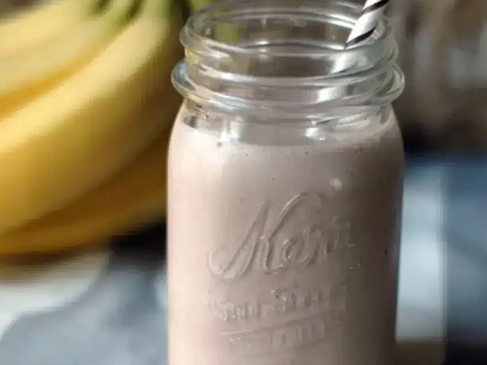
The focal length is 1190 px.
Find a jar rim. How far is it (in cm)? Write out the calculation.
Position in the image: (273, 4)
Edges: (186, 23), (389, 23)
Size in the image = 389 − 186 = 203 px
True size ≈ 7.9 cm
Distance from the camera = focal length × true size ÷ size in the image = 1190 × 7.9 ÷ 203 = 46.3 cm
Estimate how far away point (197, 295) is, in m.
0.45
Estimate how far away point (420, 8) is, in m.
0.68
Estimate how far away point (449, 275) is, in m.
0.57
